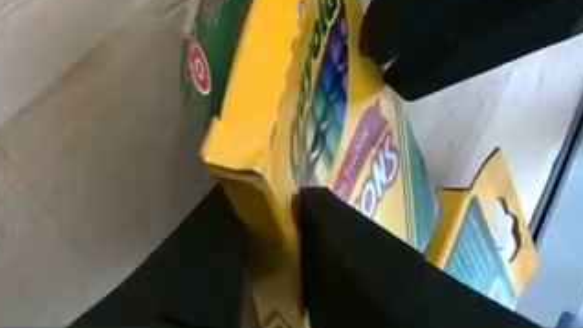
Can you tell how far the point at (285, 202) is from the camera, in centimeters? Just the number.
9.3
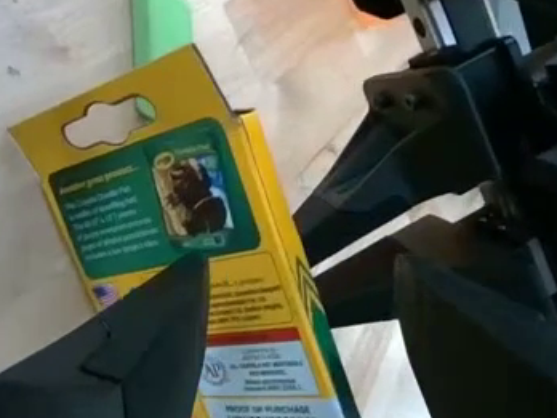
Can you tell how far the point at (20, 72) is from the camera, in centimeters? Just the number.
14.9
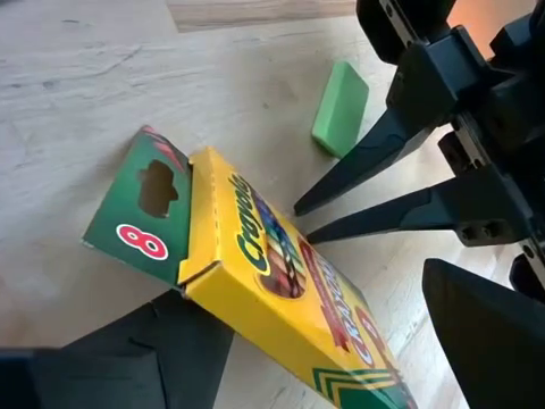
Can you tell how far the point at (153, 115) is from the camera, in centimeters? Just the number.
12.4
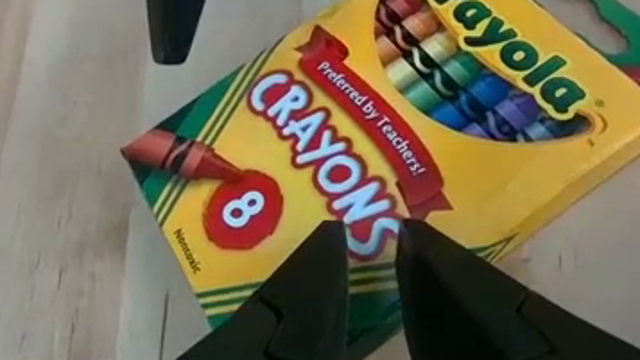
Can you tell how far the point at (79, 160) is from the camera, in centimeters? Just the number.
15.6
